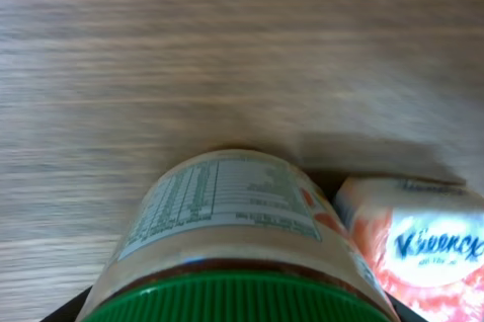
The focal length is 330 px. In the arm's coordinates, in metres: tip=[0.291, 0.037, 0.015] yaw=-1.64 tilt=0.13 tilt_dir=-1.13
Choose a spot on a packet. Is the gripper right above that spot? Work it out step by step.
Packet: at (435, 237)
Going straight down, the gripper lands at: (227, 243)
Offset right in the image ≈ 0.063 m
Offset up in the image ≈ 0.012 m
Image right, in the arm's axes = (cos(yaw), sin(yaw)) = (cos(-1.64), sin(-1.64)) = (-0.069, -0.998)
Image up, in the arm's axes = (-sin(yaw), cos(yaw)) = (0.998, -0.069)
Move = offset right · image right + offset up · image up = 0.063 · (-0.069, -0.998) + 0.012 · (0.998, -0.069) = (0.008, -0.064) m
New position = tip + move = (0.291, 0.037) + (0.008, -0.064) = (0.299, -0.027) m
Distance to move = √(0.008² + (-0.064)²) = 0.064 m
Lined up (within 0.02 m)? 0.064 ≥ 0.02, so no
